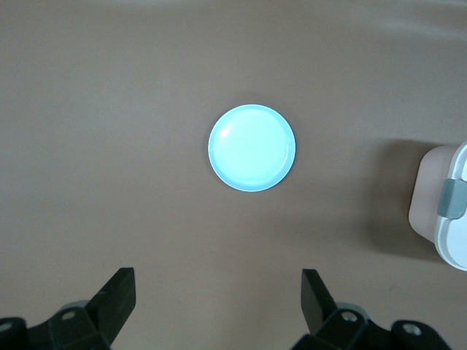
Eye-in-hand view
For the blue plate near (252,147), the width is 18.7 cm.
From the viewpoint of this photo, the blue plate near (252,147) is 61.6 cm away.
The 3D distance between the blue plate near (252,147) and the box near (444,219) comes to 37.3 cm.
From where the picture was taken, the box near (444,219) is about 47.2 cm away.
